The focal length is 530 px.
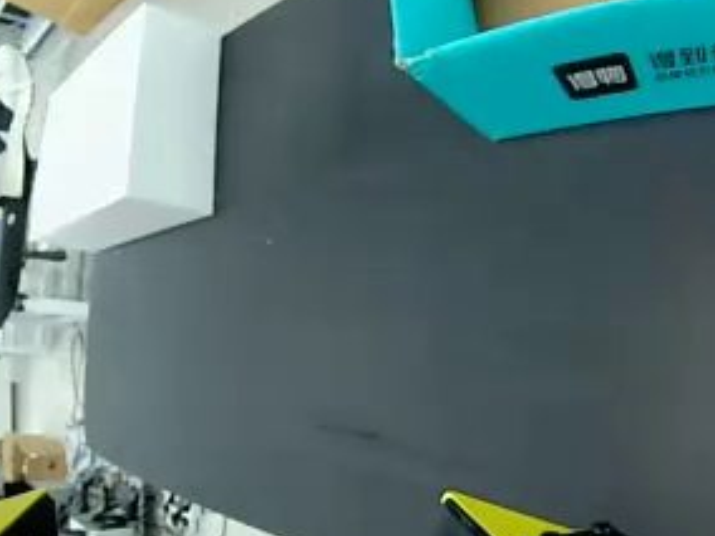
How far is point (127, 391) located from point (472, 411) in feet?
1.982

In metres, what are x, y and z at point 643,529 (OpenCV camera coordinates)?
(0.235, 0.192, 0.338)

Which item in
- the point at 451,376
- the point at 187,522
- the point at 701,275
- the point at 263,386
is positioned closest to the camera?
the point at 701,275

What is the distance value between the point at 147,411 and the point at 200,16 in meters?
2.170

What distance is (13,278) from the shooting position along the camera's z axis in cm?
150.8

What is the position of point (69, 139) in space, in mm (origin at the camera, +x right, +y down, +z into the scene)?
(-463, -223, 768)

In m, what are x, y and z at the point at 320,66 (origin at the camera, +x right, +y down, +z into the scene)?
(-0.037, -0.248, 0.625)

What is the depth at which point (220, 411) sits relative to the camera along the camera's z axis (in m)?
0.651

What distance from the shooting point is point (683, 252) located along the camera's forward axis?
1.178ft

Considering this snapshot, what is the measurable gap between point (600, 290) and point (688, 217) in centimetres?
9.6

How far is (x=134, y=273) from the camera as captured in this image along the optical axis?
0.833m

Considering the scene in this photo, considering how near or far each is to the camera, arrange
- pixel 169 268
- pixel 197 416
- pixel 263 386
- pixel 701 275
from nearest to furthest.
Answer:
pixel 701 275
pixel 263 386
pixel 197 416
pixel 169 268

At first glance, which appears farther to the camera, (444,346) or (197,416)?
(197,416)

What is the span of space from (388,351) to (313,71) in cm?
35.4

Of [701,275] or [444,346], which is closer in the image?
[701,275]

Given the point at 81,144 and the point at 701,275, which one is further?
the point at 81,144

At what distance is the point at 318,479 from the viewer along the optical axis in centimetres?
54.0

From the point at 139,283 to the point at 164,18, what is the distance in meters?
0.426

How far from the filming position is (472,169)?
48.4 cm

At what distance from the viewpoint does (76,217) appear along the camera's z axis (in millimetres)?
694

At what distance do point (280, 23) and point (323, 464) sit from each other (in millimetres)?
572

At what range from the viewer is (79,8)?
3034mm

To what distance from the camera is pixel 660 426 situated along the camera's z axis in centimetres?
34.9
